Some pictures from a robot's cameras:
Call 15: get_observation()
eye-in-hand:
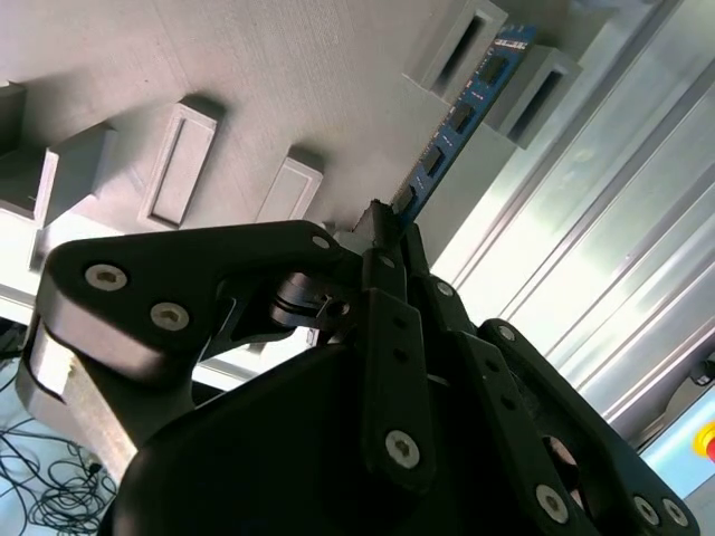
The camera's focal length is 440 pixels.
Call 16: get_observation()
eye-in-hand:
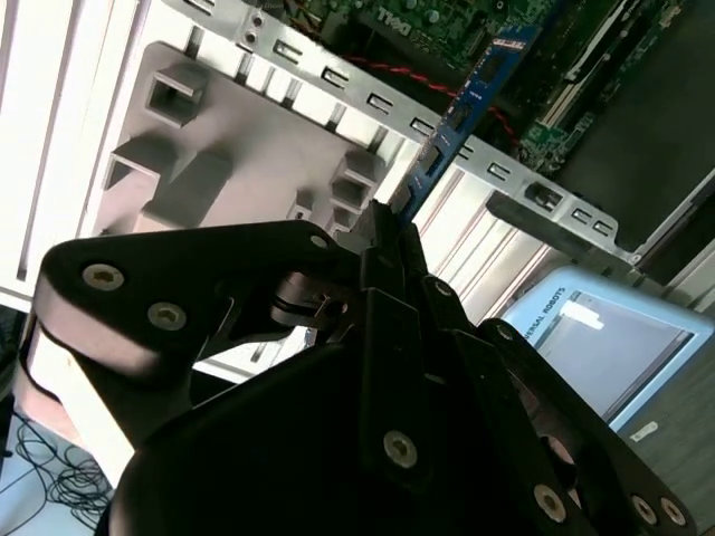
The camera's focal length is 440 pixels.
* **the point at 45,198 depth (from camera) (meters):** 0.383
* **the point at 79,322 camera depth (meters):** 0.070
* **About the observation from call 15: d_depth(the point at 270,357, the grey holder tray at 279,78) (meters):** 0.086
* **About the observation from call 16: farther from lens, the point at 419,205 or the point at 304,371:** point at 419,205
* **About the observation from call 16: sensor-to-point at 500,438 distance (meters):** 0.076
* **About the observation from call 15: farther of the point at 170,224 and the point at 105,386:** point at 170,224
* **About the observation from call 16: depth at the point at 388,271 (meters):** 0.120
